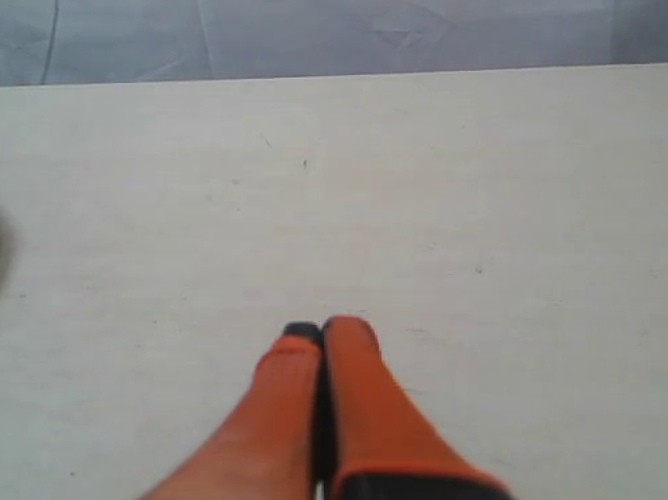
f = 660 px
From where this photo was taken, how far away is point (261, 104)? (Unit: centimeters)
The depth is 62 cm.

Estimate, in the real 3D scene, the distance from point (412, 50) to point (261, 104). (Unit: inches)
I get 11 in.

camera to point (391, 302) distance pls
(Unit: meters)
The camera is 0.39 m from point (391, 302).

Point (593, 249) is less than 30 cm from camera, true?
no

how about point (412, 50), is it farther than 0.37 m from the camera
yes

